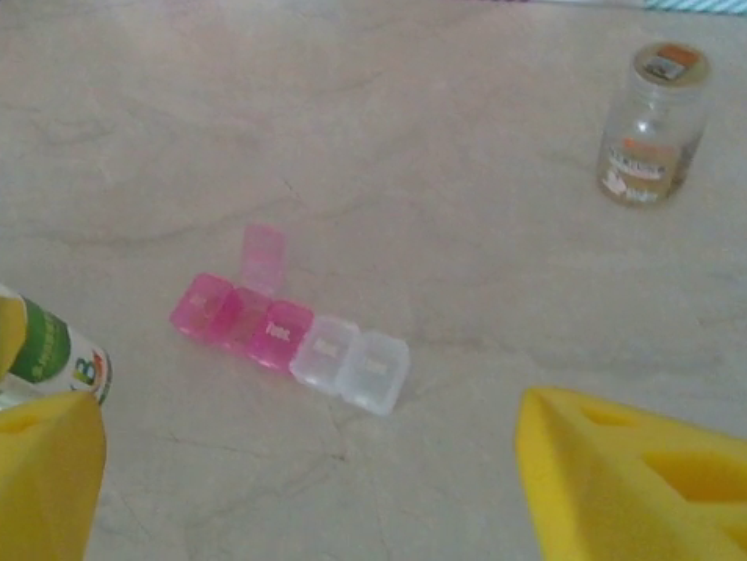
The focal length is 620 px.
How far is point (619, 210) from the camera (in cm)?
38.5
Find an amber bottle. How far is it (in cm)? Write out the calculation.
Location: (652, 126)
Endpoints: (636, 204), (675, 42)
Apparent size = √((675 − 636)² + (204 − 42)²) = 167 px
Real size ≈ 9.9 cm
Depth = focal length × real size / apparent size = 620 × 9.9 / 167 = 36.8 cm
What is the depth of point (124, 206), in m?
0.48
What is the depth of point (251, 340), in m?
0.35
